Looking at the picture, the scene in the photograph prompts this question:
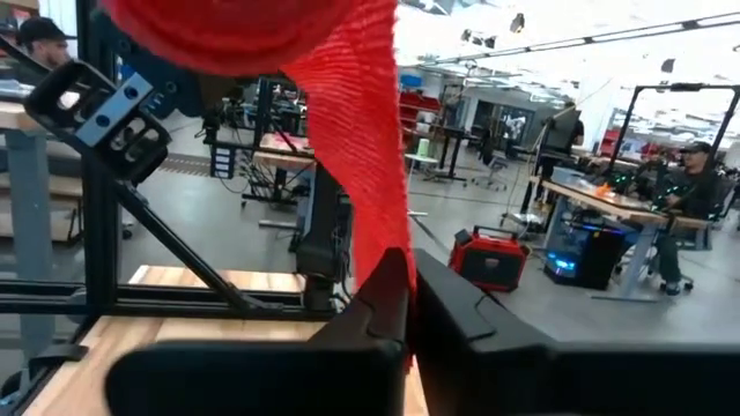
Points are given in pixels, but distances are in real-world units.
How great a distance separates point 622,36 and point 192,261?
482.4cm

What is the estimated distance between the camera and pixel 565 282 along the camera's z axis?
10.045 feet

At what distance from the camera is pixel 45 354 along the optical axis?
0.51 metres

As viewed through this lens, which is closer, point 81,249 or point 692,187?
point 81,249

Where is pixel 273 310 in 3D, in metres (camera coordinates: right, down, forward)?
(-0.173, 0.191, 0.676)

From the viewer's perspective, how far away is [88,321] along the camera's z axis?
589 mm

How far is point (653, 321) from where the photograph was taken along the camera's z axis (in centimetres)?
264.7

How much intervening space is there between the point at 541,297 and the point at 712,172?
1822 mm

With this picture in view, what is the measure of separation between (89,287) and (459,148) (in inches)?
199.39

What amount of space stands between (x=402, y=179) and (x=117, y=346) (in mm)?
632

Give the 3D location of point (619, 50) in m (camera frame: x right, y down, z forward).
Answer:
(2.701, -1.671, 3.965)

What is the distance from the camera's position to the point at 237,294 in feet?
2.17

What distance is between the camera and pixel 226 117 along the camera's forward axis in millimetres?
2275

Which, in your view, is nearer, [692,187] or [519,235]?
[692,187]

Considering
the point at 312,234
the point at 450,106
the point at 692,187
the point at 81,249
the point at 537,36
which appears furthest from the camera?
the point at 450,106

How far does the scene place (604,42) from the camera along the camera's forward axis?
13.222 feet

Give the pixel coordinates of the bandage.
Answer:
(364,150)

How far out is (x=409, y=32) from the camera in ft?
16.17
